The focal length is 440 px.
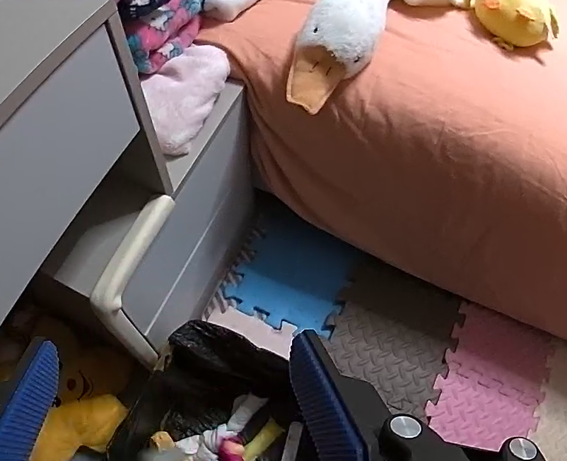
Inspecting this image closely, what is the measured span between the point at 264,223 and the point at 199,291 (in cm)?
27.6

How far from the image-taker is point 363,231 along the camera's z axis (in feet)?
3.03

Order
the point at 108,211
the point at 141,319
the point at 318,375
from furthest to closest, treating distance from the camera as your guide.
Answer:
the point at 141,319, the point at 108,211, the point at 318,375

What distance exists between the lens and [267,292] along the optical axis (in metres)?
1.01

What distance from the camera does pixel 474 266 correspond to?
0.86 m

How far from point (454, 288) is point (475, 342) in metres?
0.14

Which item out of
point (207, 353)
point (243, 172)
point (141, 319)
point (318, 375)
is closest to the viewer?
point (318, 375)

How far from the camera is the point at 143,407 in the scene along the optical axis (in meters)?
0.68

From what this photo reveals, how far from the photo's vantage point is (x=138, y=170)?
0.57m

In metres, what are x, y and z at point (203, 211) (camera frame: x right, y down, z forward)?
(-0.143, -0.034, 0.768)

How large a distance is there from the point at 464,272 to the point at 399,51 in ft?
1.54

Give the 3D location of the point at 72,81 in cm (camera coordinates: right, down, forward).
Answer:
(-18.5, -13.8, 34.2)

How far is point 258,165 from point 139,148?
409 millimetres

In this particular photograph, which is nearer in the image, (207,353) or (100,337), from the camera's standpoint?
(207,353)

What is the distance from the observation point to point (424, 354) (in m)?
0.93

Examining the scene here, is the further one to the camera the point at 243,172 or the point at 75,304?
the point at 243,172

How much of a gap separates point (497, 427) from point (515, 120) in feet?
2.12

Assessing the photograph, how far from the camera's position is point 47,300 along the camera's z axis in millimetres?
689

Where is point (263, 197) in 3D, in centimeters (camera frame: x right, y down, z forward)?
(-5.1, -8.4, 111.5)

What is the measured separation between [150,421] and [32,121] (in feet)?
2.01

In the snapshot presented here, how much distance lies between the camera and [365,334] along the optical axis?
3.124ft

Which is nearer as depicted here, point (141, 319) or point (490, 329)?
point (141, 319)

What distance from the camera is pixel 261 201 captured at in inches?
43.61
